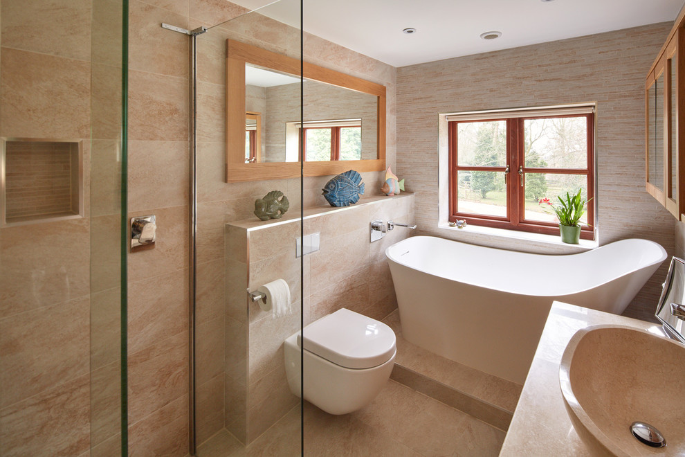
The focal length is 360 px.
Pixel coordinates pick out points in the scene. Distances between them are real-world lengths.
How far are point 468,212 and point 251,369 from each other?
2.87 metres

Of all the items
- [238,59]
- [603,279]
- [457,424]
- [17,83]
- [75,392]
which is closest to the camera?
[17,83]

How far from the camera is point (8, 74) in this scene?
24.2 inches

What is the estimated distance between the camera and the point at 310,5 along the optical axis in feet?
7.39

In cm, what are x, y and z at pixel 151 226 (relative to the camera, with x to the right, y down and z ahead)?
(-87, -1, 163)

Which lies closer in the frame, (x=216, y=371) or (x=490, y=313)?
(x=216, y=371)

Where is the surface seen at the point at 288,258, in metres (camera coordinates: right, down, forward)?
(-0.21, 0.12, 1.40)

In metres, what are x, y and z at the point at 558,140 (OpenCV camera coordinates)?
(1.91, -0.77, 3.18)

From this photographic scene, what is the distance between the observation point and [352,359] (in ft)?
6.32

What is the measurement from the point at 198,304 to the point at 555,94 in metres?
3.06

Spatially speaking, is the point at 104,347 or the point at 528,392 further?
the point at 528,392

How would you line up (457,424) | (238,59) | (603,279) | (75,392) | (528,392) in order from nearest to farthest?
(75,392), (528,392), (238,59), (457,424), (603,279)

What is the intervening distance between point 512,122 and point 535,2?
131 cm

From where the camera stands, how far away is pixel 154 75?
1598 millimetres

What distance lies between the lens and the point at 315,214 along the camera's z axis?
98.1 inches

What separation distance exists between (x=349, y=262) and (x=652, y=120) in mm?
2124

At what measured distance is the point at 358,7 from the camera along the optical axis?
226cm

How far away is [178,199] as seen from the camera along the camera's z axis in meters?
1.73

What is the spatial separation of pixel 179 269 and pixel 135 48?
1.00m

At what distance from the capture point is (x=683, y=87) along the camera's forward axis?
4.12 feet

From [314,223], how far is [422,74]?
207 cm

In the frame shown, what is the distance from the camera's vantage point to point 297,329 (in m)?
1.43

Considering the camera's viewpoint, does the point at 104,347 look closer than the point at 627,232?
Yes
